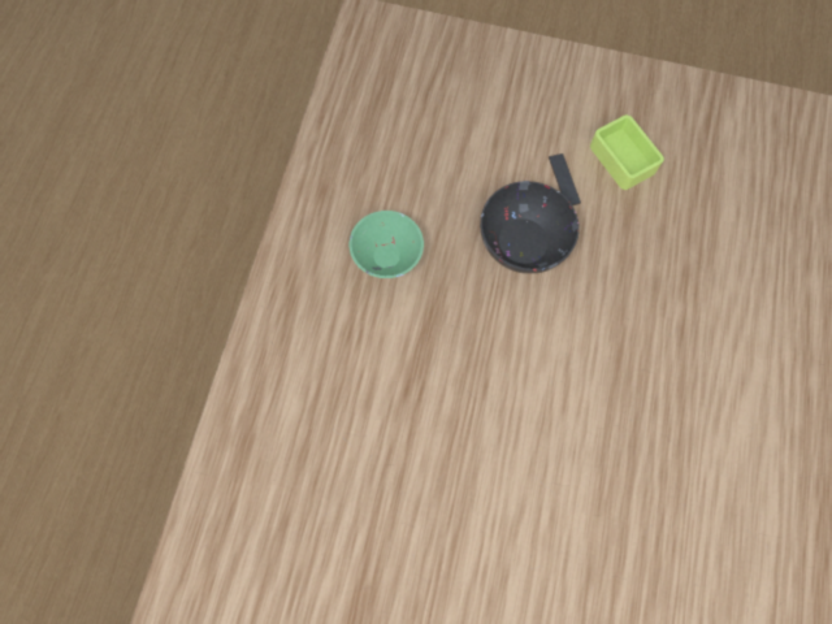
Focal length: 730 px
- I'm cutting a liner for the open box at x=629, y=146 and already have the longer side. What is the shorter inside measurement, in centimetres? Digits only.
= 4.4
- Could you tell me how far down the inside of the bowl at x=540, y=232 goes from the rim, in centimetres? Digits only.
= 4.1
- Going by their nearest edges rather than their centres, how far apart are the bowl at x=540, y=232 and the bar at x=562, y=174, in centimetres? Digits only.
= 3.0
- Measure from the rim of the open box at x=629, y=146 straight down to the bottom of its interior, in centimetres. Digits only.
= 2.4
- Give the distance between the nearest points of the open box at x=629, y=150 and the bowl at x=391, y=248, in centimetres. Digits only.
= 24.4
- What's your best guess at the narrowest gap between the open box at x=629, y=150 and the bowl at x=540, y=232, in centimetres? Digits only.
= 8.8
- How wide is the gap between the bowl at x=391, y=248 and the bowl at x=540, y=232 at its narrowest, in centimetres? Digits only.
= 6.3
